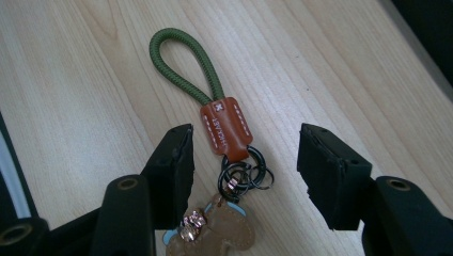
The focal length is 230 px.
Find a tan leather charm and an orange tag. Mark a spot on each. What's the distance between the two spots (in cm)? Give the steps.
Tan leather charm: at (227, 232), depth ≈ 13.8 cm
Orange tag: at (222, 116), depth ≈ 14.3 cm
Gap across the image ≈ 6.9 cm
Depth gap = 14.3 - 13.8 = 0.5 cm
Total distance = √(gap across the image² + depth gap²) = √(6.9² + 0.5²) = 6.9 cm
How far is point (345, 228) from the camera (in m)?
0.074
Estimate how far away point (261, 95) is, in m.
0.155
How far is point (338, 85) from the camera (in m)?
0.152
